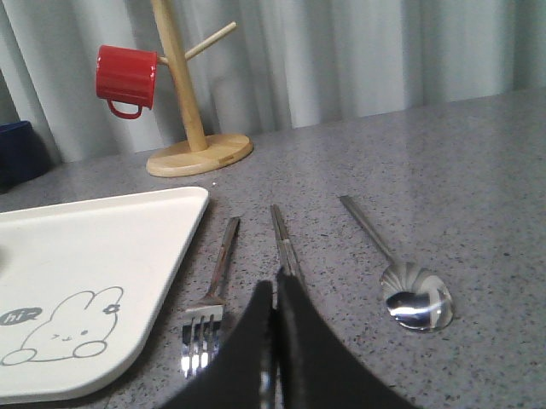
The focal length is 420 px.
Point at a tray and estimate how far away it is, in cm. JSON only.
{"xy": [90, 266], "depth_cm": 35.1}
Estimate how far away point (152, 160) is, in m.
0.576
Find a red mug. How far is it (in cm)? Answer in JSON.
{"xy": [125, 70], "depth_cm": 49.8}
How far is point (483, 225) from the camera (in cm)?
31.0
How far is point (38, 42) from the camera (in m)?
0.633
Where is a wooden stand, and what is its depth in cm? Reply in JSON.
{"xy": [201, 153], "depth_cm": 56.6}
